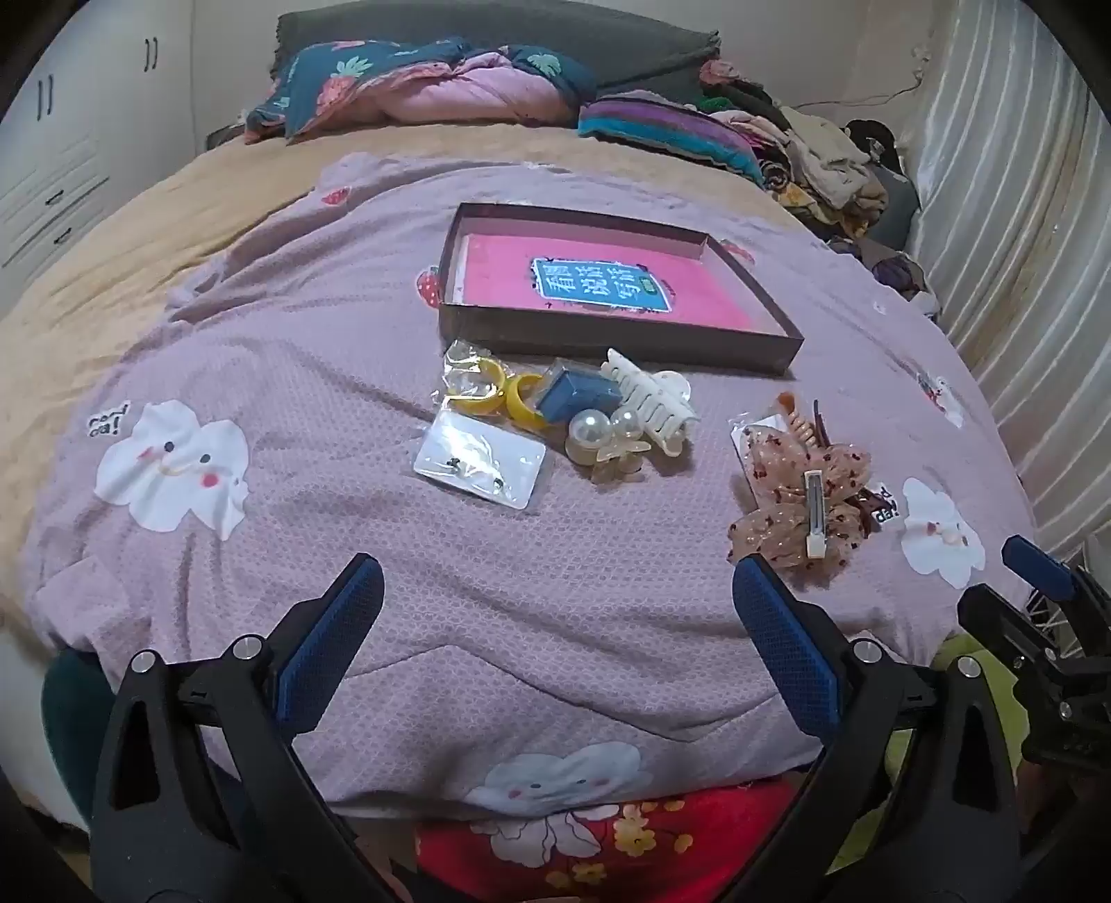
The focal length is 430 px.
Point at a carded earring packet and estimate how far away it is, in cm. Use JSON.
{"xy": [480, 459], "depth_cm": 22.6}
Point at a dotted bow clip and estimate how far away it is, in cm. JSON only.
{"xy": [799, 508], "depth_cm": 20.3}
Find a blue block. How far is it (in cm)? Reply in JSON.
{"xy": [577, 393], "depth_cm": 23.1}
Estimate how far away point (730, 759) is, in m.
0.188
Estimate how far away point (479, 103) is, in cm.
96.6
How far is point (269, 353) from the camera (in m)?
0.260
